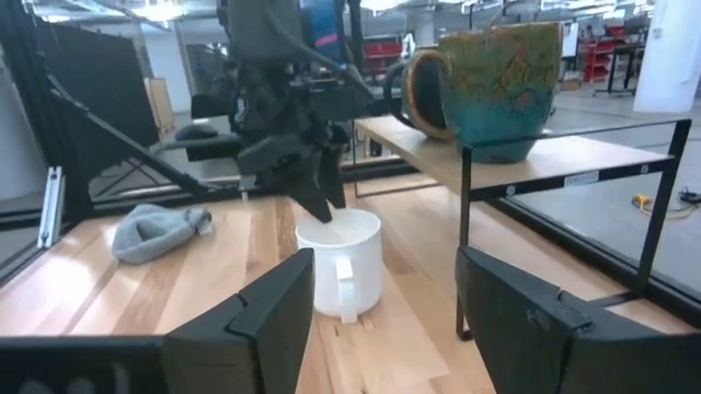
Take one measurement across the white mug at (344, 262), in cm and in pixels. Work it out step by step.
True size ≈ 11.5 cm
Edge pixels: (334, 211), (356, 320)
Size in pixels = √((356 - 334)² + (320 - 211)²) = 111 px
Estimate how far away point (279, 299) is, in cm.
7.2
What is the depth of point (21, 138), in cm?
331.7
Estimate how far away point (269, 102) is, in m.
0.34
